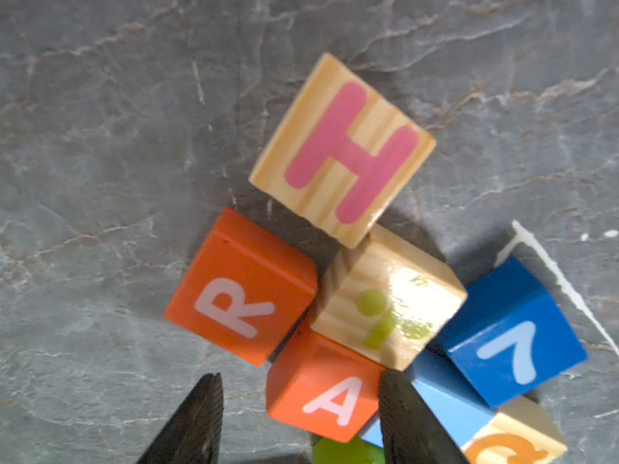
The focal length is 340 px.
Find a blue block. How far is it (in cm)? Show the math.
Location: (510, 342)
Edge pixels: (459, 368), (556, 303)
Span in pixels = √((556 − 459)² + (368 − 303)²) = 117 px
Physical span ≈ 2.9 cm
Distance = focal length × physical span ÷ span in pixels = 340 × 2.9 ÷ 117 = 8.4 cm
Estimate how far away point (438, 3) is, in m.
0.07
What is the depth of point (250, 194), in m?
0.09
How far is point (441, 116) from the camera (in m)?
0.08
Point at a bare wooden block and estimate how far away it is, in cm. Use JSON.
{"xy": [390, 297], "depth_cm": 8.5}
